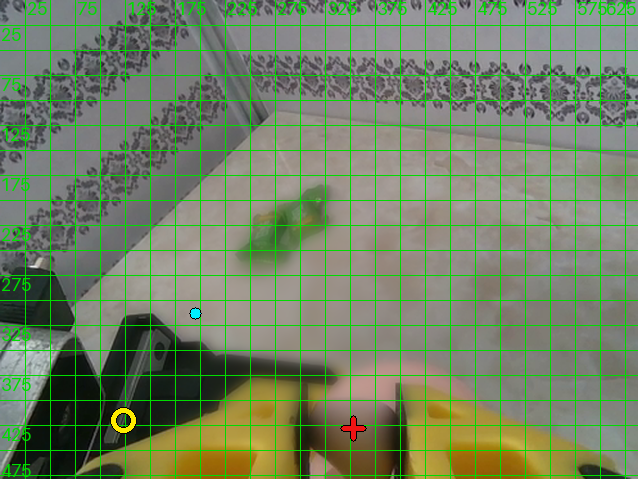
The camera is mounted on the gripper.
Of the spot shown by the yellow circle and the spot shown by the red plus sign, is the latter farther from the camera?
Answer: no
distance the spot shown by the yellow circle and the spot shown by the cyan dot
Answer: ~41.8 centimeters
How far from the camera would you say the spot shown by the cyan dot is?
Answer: ~59.4 centimeters
